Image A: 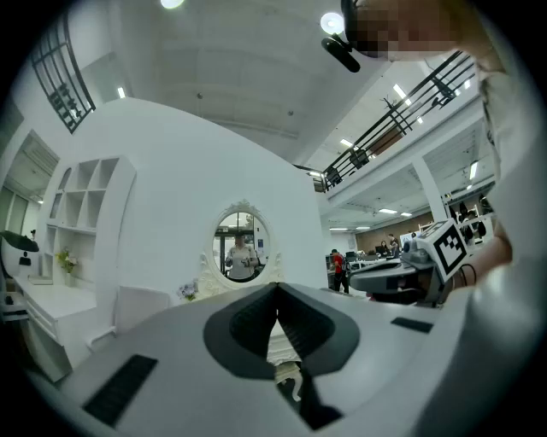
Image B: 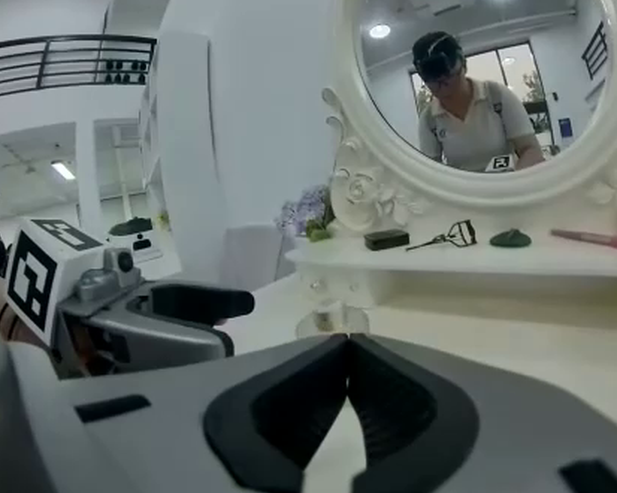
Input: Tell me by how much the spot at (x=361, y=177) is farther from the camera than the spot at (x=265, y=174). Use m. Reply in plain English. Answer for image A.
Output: 1.37 m more distance.
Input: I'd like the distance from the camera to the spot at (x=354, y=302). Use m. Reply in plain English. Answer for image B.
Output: Around 0.35 m.
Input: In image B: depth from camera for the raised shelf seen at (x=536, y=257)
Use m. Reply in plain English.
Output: Depth: 0.17 m.
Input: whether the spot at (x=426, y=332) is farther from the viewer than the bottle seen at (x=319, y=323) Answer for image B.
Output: yes
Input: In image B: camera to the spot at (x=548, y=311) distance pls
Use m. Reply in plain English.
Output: 0.19 m.
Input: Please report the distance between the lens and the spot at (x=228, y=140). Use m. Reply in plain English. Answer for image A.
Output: Approximately 1.24 m.
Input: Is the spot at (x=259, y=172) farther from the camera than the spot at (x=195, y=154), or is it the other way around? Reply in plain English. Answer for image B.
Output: It's the spot at (x=195, y=154).
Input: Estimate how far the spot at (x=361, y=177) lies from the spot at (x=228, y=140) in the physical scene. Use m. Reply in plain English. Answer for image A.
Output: Estimated: 2.89 m.
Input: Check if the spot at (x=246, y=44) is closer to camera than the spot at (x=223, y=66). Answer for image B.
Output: yes
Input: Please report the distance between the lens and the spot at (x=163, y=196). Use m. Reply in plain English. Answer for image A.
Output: 0.87 m or so.
